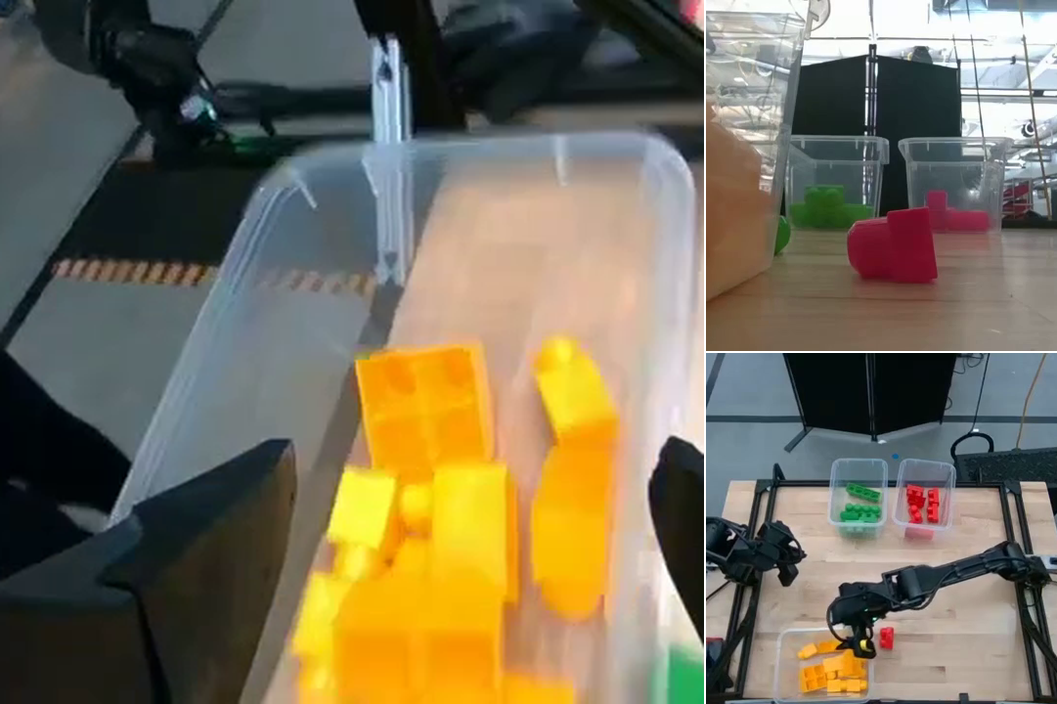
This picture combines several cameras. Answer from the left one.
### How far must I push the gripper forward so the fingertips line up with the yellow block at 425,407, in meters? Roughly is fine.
0.21

